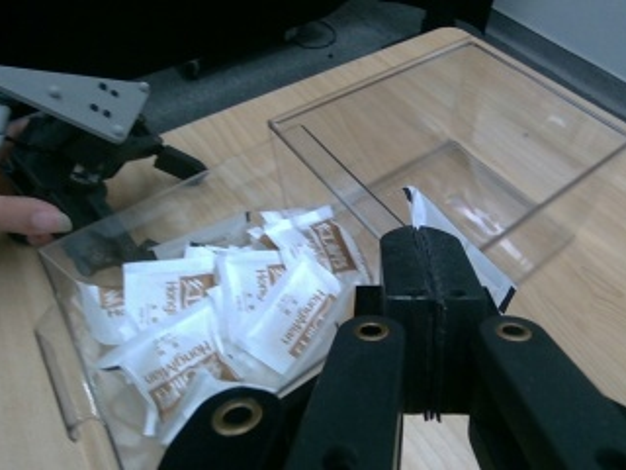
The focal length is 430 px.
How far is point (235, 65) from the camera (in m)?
1.627
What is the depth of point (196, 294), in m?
0.249
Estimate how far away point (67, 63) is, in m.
1.218
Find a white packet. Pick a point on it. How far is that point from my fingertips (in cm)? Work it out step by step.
Where the fingertips would meet: at (412, 259), depth ≈ 11.2 cm
White packet: at (167, 284), depth ≈ 24.9 cm
Ahead = object depth − fingertip depth = 24.9 − 11.2 = 13.7 cm
Right of the fingertips ≈ -13.3 cm
Down from the fingertips ≈ 2.3 cm
Distance = √(ahead² + right² + down²) = √(13.7² + (-13.3)² + 2.3²) = 19.2 cm
